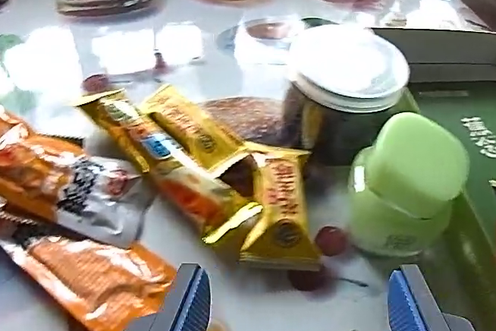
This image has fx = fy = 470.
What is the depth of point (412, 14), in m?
0.443
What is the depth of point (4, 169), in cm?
21.4
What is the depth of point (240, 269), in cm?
23.3
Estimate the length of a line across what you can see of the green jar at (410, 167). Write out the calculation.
True size ~ 7.5 cm
Edge pixels: (375, 253), (431, 120)
Size in the image = sqrt((431 - 375)**2 + (253 - 120)**2) = 144 px
